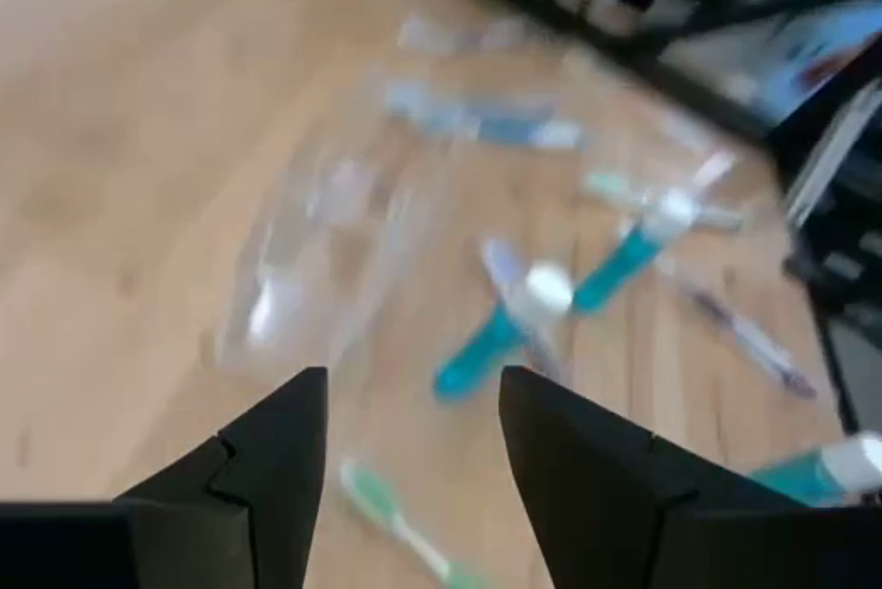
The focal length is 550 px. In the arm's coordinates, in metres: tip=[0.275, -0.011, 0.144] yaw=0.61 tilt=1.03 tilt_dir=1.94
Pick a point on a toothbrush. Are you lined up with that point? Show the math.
Toothbrush: pixel (368, 493)
Where the gripper would land if it went straight down: (248, 543)
Offset right in the picture ≈ 0.054 m
Offset up in the picture ≈ 0.026 m
Picture right, in the arm's axes = (cos(yaw), sin(yaw)) = (cos(0.61), sin(0.61)) = (0.820, 0.573)
Picture up, in the arm's axes = (-sin(yaw), cos(yaw)) = (-0.573, 0.820)
Move = offset right * picture right + offset up * picture up = 0.054 * (0.820, 0.573) + 0.026 * (-0.573, 0.820) = (0.029, 0.052) m
Goal = tip + move = (0.275, -0.011) + (0.029, 0.052) = (0.304, 0.041) m
Length of the move = sqrt(0.029^2 + 0.052^2) = 0.060 m
Lined up (within 0.02 m)? 0.060 >= 0.02, so no
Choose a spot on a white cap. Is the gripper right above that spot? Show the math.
White cap: pixel (859, 459)
Where the gripper would land if it went straight down: (248, 543)
Offset right in the picture ≈ 0.261 m
Offset up in the picture ≈ 0.037 m
Picture right, in the arm's axes = (cos(yaw), sin(yaw)) = (cos(0.61), sin(0.61)) = (0.820, 0.573)
Picture up, in the arm's axes = (-sin(yaw), cos(yaw)) = (-0.573, 0.820)
Move = offset right * picture right + offset up * picture up = 0.261 * (0.820, 0.573) + 0.037 * (-0.573, 0.820) = (0.193, 0.180) m
Goal = tip + move = (0.275, -0.011) + (0.193, 0.180) = (0.468, 0.169) m
Length of the move = sqrt(0.193^2 + 0.180^2) = 0.264 m
Lined up (within 0.02 m)? 0.264 >= 0.02, so no
